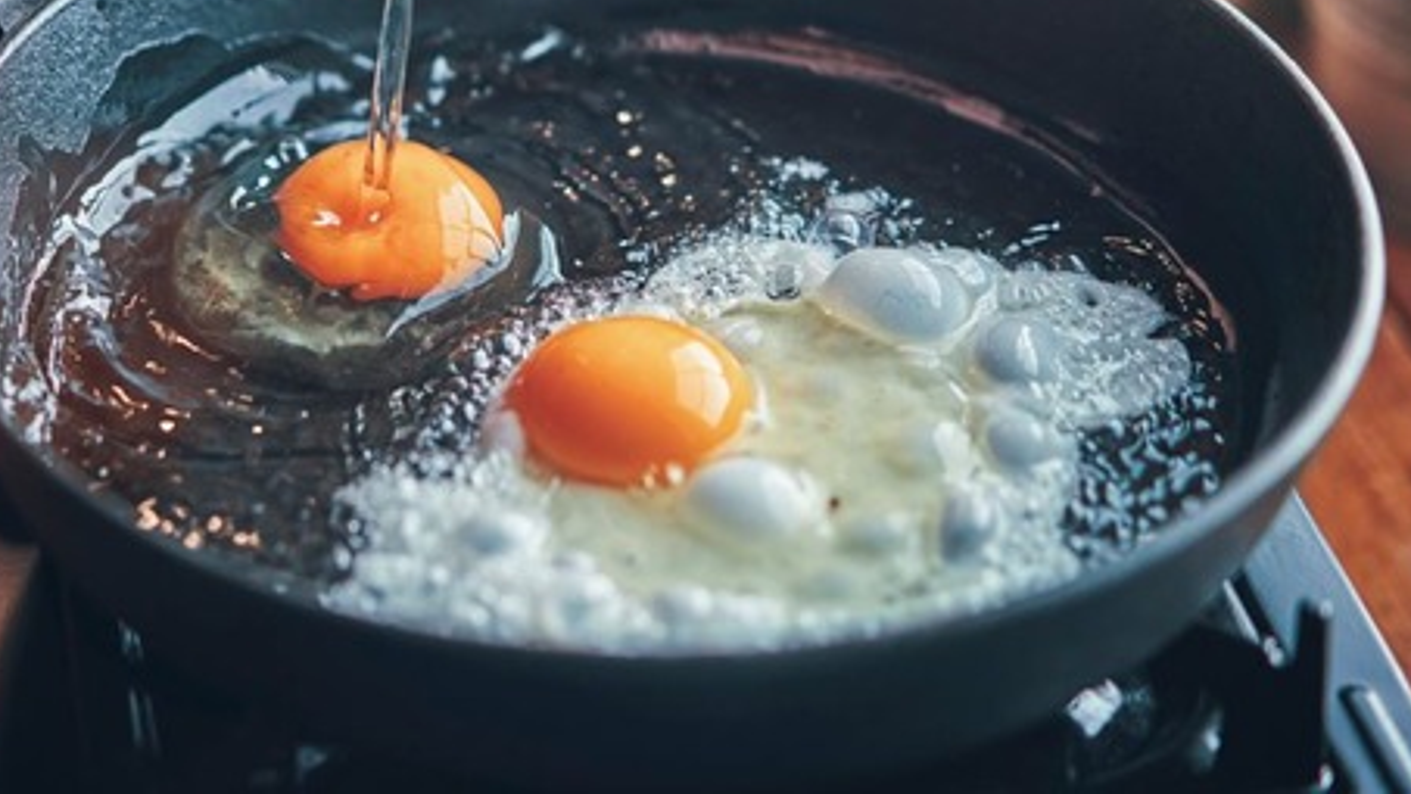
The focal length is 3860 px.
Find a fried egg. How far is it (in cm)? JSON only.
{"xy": [764, 453], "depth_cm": 74.2}
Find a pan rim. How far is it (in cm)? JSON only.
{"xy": [848, 646], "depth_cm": 64.3}
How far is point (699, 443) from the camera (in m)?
0.736
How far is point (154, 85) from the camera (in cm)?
82.3
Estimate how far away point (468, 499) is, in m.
0.732
